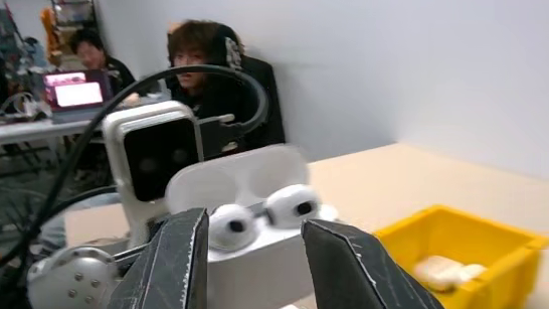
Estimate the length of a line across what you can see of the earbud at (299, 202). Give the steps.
Physical size ≈ 1.9 cm
Endpoints: (269, 218), (316, 194)
Size in pixels = √((316 - 269)² + (218 - 194)²) = 53 px
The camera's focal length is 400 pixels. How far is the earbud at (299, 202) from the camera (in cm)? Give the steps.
Depth = focal length × physical size / size in pixels = 400 × 1.9 / 53 = 14.3 cm
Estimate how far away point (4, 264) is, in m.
0.26
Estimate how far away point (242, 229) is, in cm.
12.6
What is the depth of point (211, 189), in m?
0.16
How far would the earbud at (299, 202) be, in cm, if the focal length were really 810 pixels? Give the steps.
Depth = focal length × physical size / size in pixels = 810 × 1.9 / 53 = 29.0 cm
